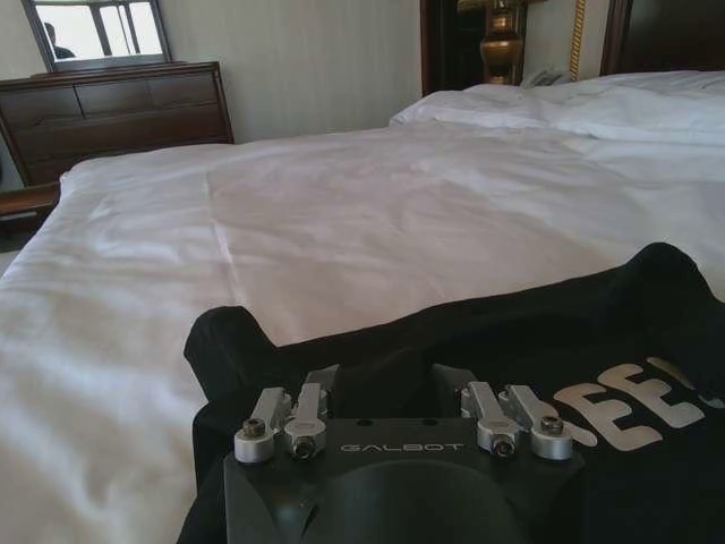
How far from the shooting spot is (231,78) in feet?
9.94

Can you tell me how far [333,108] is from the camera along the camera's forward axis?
3.36 m

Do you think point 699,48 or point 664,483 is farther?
point 699,48

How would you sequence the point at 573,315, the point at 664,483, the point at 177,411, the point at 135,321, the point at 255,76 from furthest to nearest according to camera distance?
1. the point at 255,76
2. the point at 135,321
3. the point at 573,315
4. the point at 177,411
5. the point at 664,483

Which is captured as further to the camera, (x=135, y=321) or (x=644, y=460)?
(x=135, y=321)

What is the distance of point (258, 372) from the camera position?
0.867 feet

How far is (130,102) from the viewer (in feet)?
8.02

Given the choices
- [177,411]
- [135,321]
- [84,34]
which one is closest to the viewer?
[177,411]

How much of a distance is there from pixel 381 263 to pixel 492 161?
42.5 cm

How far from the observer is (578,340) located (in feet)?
1.07

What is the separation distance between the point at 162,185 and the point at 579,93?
112.0 centimetres

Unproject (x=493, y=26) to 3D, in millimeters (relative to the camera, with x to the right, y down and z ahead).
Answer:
(661, -1305, 2302)

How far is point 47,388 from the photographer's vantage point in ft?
1.12

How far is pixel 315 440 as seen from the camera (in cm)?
12.8

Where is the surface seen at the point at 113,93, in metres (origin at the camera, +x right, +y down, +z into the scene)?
(-1.368, -1.003, 2.402)

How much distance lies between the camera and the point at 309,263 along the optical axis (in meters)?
0.50

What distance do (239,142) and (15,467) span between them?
3185mm

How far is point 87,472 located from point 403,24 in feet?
12.11

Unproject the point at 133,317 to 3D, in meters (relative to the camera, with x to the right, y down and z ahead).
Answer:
(-0.222, 0.038, 0.423)

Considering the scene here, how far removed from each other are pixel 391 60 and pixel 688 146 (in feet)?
9.90

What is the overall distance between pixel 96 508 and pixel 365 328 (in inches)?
8.48

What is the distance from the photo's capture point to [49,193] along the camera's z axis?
121.2cm

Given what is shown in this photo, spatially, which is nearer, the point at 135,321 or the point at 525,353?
the point at 525,353
